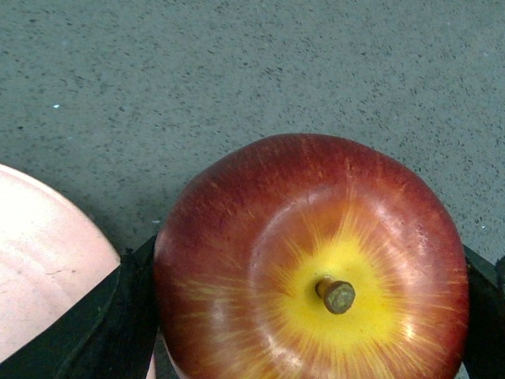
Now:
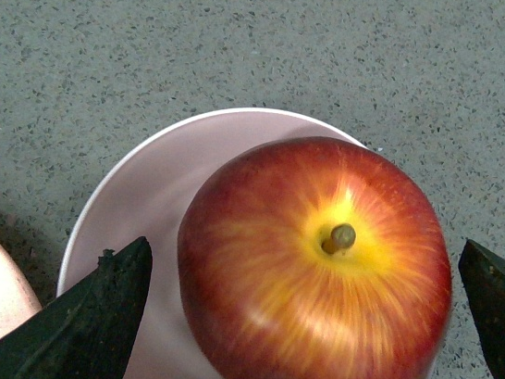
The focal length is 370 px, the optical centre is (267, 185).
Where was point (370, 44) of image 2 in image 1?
[369, 99]
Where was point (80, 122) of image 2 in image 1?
[146, 145]
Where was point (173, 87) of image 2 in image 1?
[218, 122]
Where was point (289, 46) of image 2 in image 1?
[307, 97]
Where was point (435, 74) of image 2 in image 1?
[418, 126]
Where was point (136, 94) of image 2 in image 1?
[189, 125]
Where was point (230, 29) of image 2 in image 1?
[262, 80]
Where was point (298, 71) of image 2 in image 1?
[313, 117]
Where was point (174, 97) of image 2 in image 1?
[219, 131]
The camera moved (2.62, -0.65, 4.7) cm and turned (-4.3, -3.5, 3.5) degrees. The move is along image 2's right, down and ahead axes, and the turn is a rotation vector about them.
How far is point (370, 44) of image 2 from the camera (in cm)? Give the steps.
Match in image 1: (369, 99)
Lens distortion: small
Without the rotation = (369, 99) rotated by (4.3, 3.5, -3.5) degrees = (390, 60)
Parallax in x = 390 - 370 = 20 px
Pixels from centre = 390 - 267 = 123 px
Depth = (focal length * move right - pixels from centre * move ahead) / parallax = (370 * 2.62 - 123 * 4.7) / 20 = (969.4 - 578.1) / 20 = 391.3 / 20 = 19.6 cm
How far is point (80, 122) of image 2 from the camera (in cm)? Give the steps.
Match in image 1: (146, 145)
Lens distortion: small
Without the rotation = (146, 145) rotated by (4.3, 3.5, -3.5) degrees = (166, 124)
Parallax in x = 166 - 80 = 86 px
Pixels from centre = 166 - 267 = -101 px
Depth = (focal length * move right - pixels from centre * move ahead) / parallax = (370 * 2.62 - (-101) * 4.7) / 86 = (969.4 - (-474.7)) / 86 = 1444.1 / 86 = 16.8 cm
